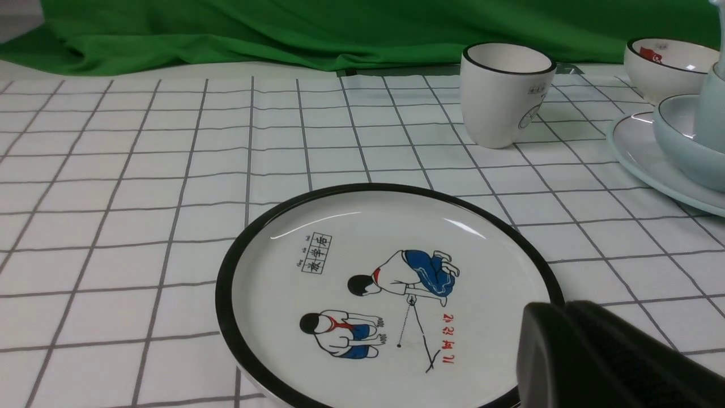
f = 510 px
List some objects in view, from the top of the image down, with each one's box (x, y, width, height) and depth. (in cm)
1. green cloth: [0, 0, 720, 75], 55.2 cm
2. white bowl: [624, 38, 95, 67], 53.8 cm
3. white cup: [460, 42, 96, 106], 41.4 cm
4. light blue bowl: [653, 95, 72, 97], 45.4 cm
5. light blue plate: [607, 112, 118, 105], 47.2 cm
6. white plate with black rim: [216, 184, 347, 224], 30.1 cm

